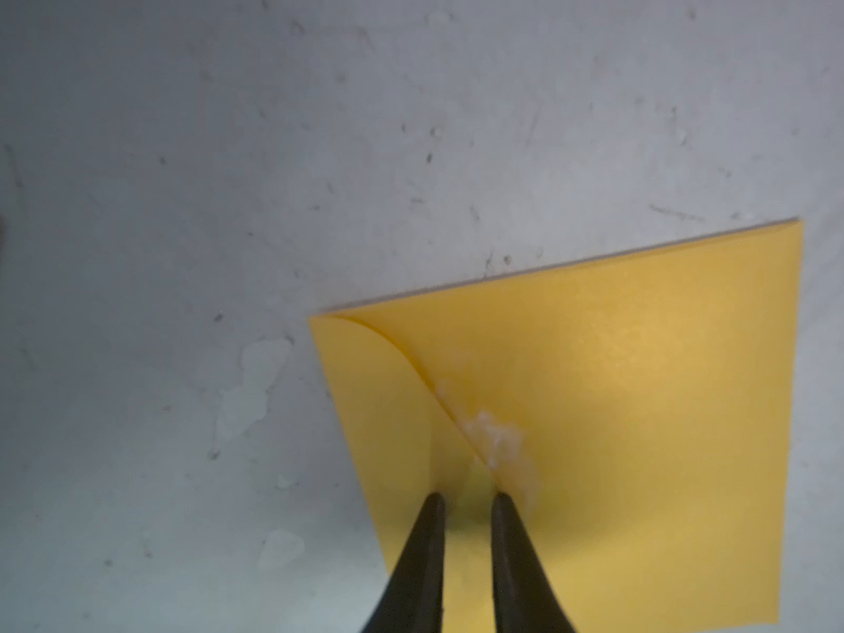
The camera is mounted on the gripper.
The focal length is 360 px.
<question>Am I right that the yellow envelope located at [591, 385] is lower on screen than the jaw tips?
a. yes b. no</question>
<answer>b. no</answer>
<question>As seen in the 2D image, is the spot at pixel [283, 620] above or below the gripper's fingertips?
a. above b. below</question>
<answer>b. below</answer>
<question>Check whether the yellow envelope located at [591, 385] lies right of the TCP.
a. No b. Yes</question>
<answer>b. Yes</answer>
